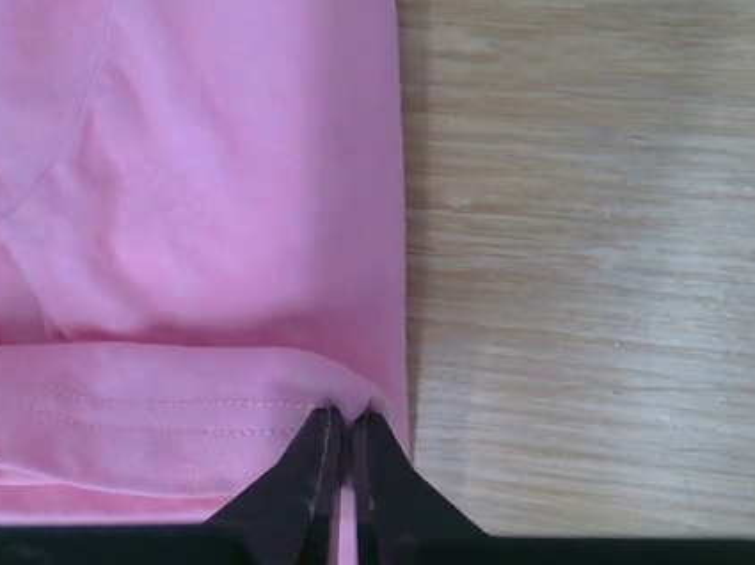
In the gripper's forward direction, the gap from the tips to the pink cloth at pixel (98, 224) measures 4.6 centimetres.
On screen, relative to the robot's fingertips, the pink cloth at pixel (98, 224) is higher.
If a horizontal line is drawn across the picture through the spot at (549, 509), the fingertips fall above it.
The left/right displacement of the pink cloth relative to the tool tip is 6.1 centimetres to the left.
